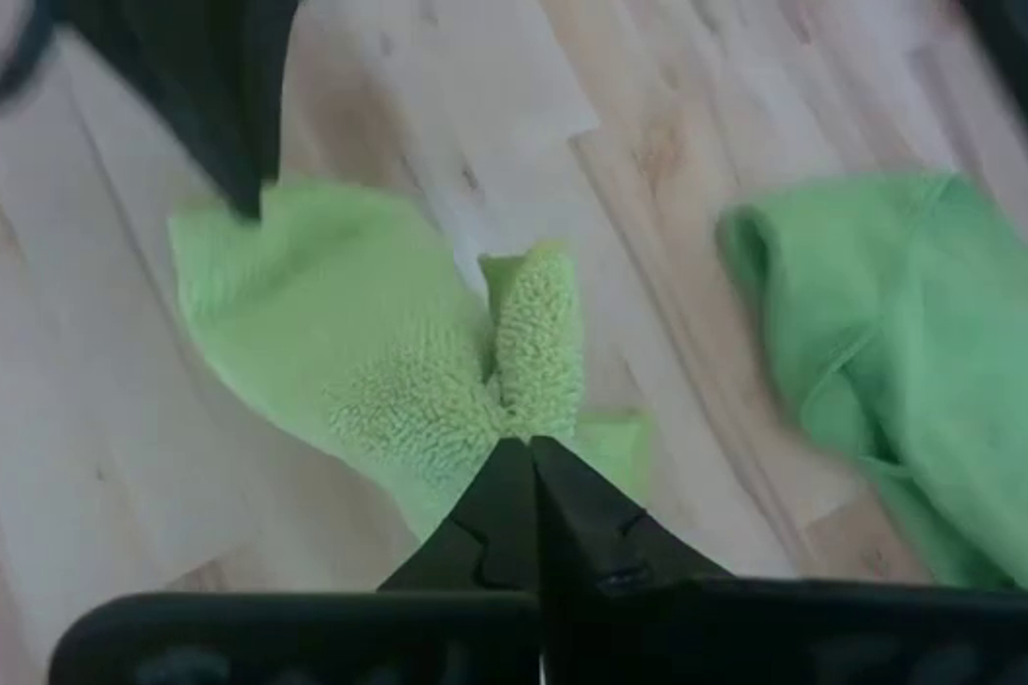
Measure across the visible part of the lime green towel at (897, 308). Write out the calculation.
True size ≈ 16.9 cm
Endpoints: (897, 176), (897, 522)
Size in pixels = 522 - 176 = 346 px
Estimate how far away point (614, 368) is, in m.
0.29
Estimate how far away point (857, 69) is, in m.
0.33
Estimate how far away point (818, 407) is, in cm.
27.8
